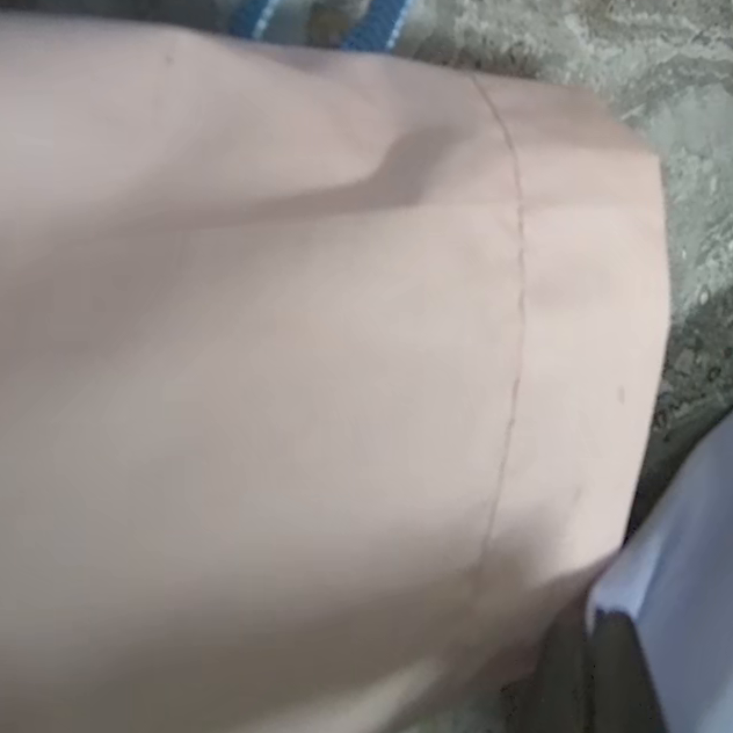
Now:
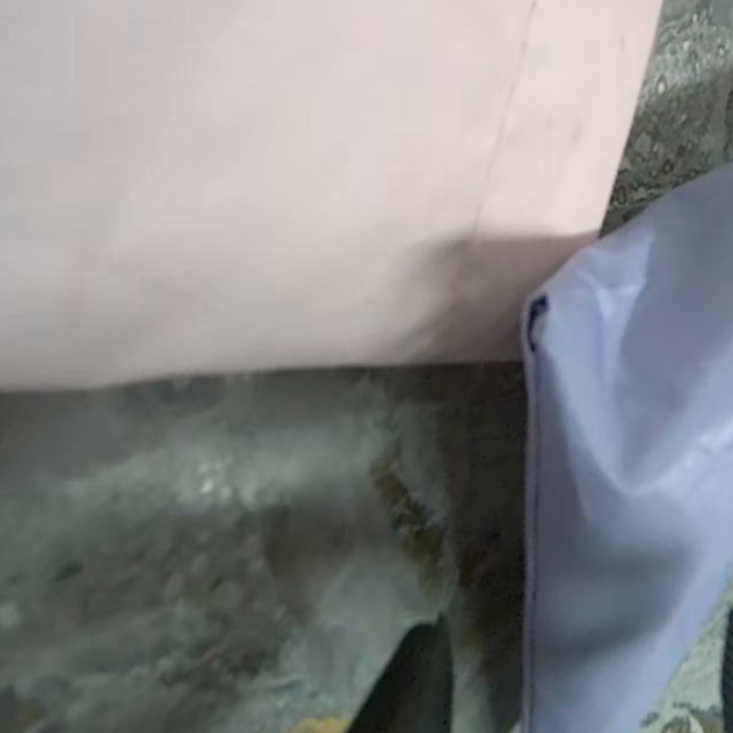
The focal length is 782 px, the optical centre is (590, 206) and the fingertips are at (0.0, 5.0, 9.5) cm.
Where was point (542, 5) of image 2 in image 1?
[520, 420]
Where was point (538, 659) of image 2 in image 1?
out of view
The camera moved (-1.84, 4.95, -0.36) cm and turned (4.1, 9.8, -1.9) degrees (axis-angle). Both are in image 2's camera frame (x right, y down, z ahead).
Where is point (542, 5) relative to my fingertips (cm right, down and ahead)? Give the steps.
Same point in image 1: (520, 420)
Lens distortion: small
With the camera's turn undone = (520, 420) rotated by (-4.1, -9.8, 1.9) degrees = (370, 485)
Disparity in y = 485 − 5 = 480 px
Pixels from centre = 485 − 206 = 279 px
Depth = (focal length × move down − pixels from centre × move ahead) / disparity = (782 × 4.95 − 279 × (-0.36)) / 480 = (3870.9 − (-100.44)) / 480 = 3971.34 / 480 = 8.3 cm
Right of the camera = (x − centre x) × depth / focal length = (542 − 590) × 8.3 / 782 = -0.5 cm
Down from the camera = (y − centre y) × depth / focal length = (5 − 206) × 8.3 / 782 = -2.1 cm
Offset = (right, down, depth) − fingertips = (-0.5, -2.1, 8.3) − (0.0, 5.0, 9.5) = (-0.5, -7.1, -1.2) cm
If I closed now, would that point be between the fingertips? no
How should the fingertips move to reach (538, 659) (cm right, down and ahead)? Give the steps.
Same point in image 1: out of view, so can't triangulate
Estimated depth ≈ 11.0 cm
Right of the camera ≈ -0.7 cm
Down from the camera ≈ 6.0 cm
Offset = (right, down, depth) − fingertips = (-0.7, 6.0, 11.0) − (0.0, 5.0, 9.5) = (-0.7, 1.0, 1.5) cm
If I closed now, would that point be between the fingertips? maybe
